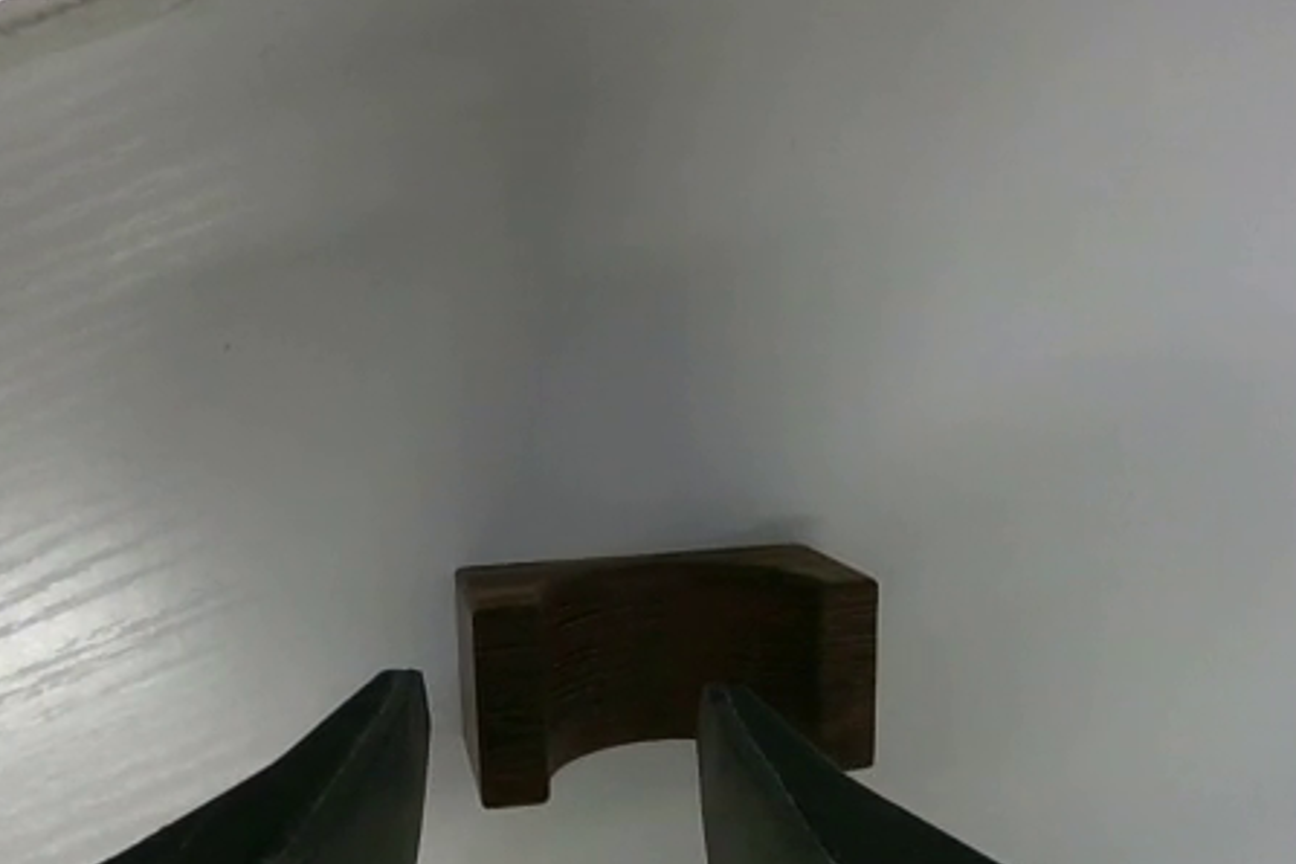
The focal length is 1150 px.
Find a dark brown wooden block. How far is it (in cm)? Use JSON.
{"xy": [587, 653], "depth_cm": 17.2}
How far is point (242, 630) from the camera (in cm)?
17.7
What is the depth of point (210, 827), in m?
0.097
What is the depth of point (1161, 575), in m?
0.205
